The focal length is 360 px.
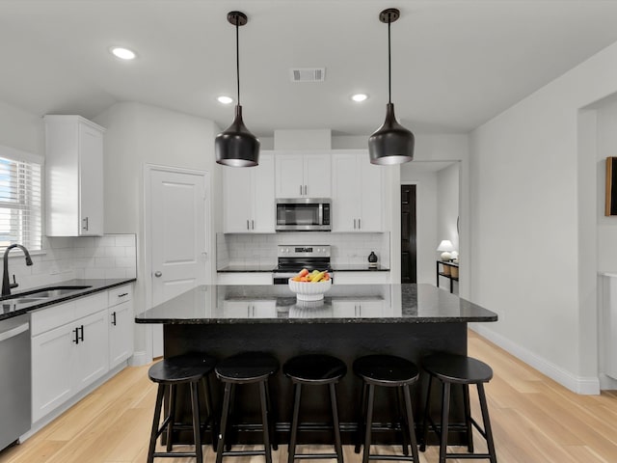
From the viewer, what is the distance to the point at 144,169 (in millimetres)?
3779

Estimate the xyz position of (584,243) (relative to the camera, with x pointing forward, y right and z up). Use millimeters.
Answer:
(3004, 2307, -101)

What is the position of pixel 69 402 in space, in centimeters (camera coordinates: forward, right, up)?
(285, -189, -136)

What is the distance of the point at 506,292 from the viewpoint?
410 cm

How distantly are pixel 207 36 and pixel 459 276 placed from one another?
432 centimetres

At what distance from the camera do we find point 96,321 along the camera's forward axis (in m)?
3.10

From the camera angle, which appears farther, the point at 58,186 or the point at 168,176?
the point at 168,176

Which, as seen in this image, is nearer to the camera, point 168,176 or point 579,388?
point 579,388

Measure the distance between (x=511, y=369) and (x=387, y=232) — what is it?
202 centimetres

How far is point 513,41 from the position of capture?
2.60 m

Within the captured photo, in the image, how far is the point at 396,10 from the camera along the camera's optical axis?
2.22 meters

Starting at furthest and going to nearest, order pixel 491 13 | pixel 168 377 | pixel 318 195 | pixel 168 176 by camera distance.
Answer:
pixel 318 195, pixel 168 176, pixel 491 13, pixel 168 377

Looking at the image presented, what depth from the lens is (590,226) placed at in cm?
300

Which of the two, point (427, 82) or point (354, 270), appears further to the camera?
point (354, 270)

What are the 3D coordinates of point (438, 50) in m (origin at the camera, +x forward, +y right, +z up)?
(2.72, 0.98, 1.37)

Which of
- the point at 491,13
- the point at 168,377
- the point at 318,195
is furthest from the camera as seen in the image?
the point at 318,195

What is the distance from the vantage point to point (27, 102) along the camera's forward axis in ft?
10.1

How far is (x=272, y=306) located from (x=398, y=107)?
2793mm

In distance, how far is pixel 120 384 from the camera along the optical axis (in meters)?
3.27

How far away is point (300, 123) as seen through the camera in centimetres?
450

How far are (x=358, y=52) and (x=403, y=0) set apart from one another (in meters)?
0.64

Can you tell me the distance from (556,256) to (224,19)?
335 cm

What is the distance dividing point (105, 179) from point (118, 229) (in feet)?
1.73
